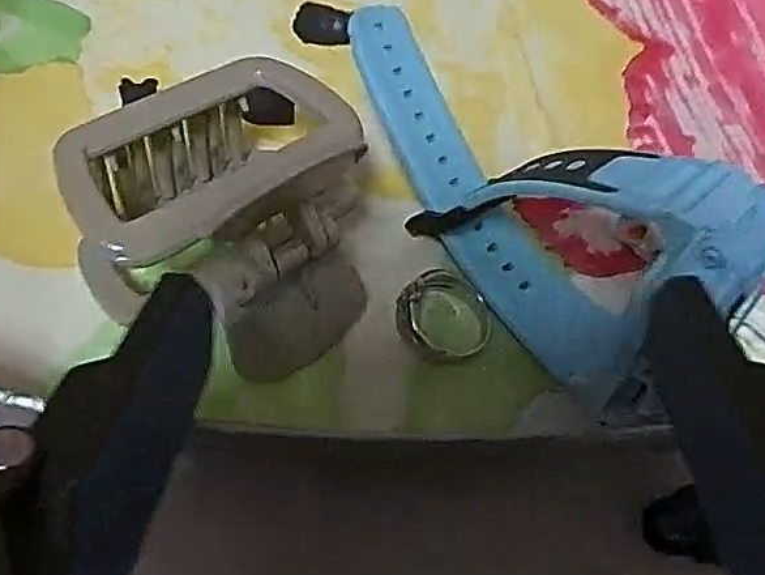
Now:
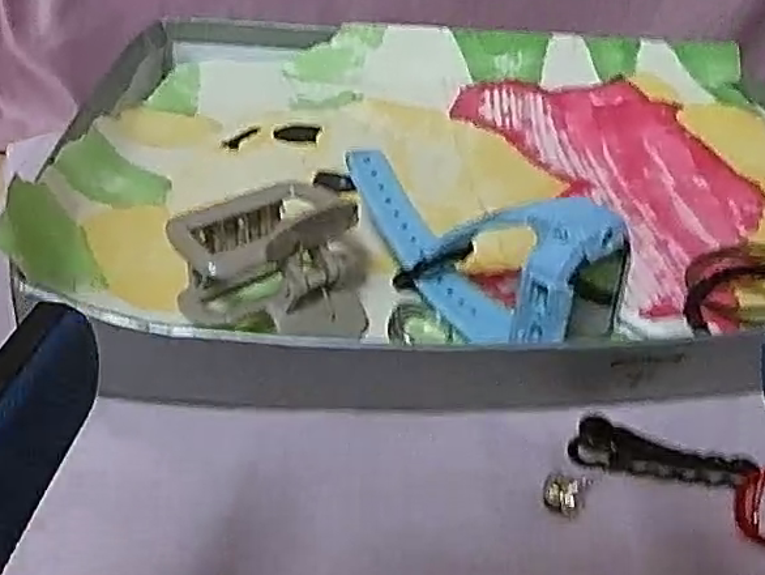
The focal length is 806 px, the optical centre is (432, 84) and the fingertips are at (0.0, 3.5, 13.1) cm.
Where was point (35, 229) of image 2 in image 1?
out of view
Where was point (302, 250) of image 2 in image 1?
[270, 215]
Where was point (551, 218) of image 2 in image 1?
[692, 219]
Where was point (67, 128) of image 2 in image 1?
out of view
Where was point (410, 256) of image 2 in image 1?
[437, 193]
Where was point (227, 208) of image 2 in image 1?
[156, 111]
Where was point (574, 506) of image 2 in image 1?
out of view
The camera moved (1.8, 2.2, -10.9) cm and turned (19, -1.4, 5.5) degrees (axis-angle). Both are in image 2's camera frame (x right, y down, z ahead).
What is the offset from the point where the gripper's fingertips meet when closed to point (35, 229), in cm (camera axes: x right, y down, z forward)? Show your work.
Same point in image 1: out of view, so can't triangulate
Depth by eye: about 21.8 cm
Right of the camera: about -11.9 cm
Down from the camera: about 4.3 cm
Offset = (right, down, depth) - fingertips = (-11.9, 4.3, 21.8) - (0.0, 3.5, 13.1) = (-11.9, 0.8, 8.7) cm
Between the fingers? no
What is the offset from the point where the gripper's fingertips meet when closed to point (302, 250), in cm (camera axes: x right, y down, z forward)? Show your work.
Same point in image 1: (270, 215)
Lens distortion: small
Corrected for the turn = (270, 215) rotated by (-19, 1.4, -5.5) degrees = (301, 532)
Parallax in y = 532 - 250 = 282 px
Pixels from centre = 532 - 84 = 448 px
Depth = (focal length * move down - pixels from centre * move ahead) / parallax = (806 * 2.2 - 448 * (-10.9)) / 282 = (1773.2 - (-4883.2)) / 282 = 6656.4 / 282 = 23.6 cm
Right of the camera: about -3.9 cm
Down from the camera: about 5.0 cm
Offset = (right, down, depth) - fingertips = (-3.9, 5.0, 23.6) - (0.0, 3.5, 13.1) = (-3.9, 1.5, 10.5) cm
Between the fingers? no
